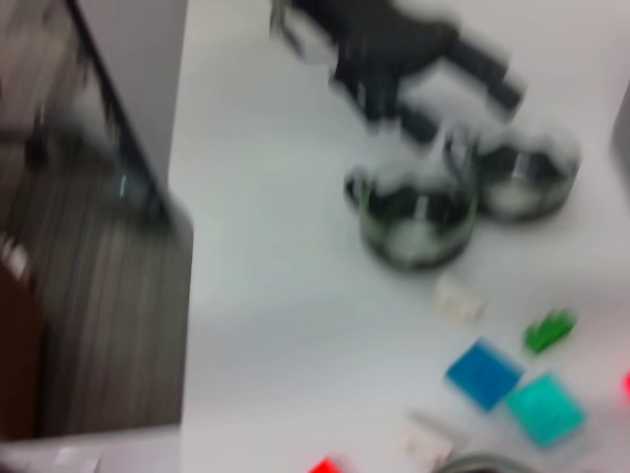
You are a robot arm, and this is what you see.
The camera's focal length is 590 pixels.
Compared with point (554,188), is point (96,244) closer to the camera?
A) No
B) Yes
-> A
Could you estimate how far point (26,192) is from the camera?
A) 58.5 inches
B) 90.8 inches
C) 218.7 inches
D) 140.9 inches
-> A
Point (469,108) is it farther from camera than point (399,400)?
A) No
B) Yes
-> B
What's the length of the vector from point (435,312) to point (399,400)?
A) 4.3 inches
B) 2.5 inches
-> B
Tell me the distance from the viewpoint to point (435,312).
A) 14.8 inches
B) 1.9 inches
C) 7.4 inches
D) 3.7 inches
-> A
